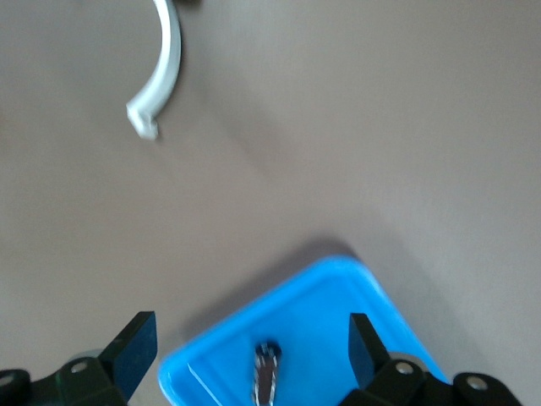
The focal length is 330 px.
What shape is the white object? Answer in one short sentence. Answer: It is long, thin and curved like an arc.
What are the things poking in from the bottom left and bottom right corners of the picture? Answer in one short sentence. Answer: They are the fingers of a gripper.
How much distance separates the camera from the tray at column 338, row 296? Answer: 34.2 centimetres
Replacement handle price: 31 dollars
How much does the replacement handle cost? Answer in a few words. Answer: 31 dollars
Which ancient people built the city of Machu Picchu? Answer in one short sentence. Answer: The Inca built Machu Picchu.
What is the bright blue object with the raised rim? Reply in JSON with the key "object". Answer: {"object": "tray"}
